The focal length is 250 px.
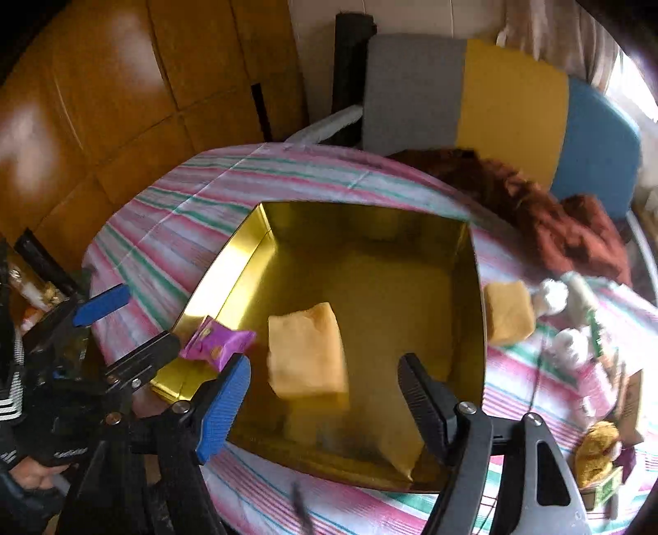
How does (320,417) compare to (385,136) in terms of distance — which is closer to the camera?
(320,417)

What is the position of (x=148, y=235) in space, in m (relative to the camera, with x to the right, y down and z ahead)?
(-0.359, -0.107, 0.422)

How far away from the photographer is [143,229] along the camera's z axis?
1.448 ft

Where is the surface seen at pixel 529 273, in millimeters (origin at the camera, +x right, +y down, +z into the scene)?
(286, -20, 265)

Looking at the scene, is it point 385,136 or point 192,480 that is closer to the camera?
point 192,480

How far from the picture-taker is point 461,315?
23.7 centimetres

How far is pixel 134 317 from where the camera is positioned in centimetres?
29.3

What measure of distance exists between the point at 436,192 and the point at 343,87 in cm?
82.1

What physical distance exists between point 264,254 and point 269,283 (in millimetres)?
52

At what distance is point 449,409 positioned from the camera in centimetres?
7.2

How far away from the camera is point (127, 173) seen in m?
0.600

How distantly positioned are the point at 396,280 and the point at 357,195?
0.187 metres

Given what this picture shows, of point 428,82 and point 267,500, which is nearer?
point 267,500

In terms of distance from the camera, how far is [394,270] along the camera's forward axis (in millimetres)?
291

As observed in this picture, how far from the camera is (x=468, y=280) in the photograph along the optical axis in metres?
0.233

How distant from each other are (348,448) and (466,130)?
92.3 centimetres

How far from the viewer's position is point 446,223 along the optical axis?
0.269 m

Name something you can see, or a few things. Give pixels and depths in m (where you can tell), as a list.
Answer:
- purple snack packet (218, 342): 0.222 m
- yellow sponge (306, 350)
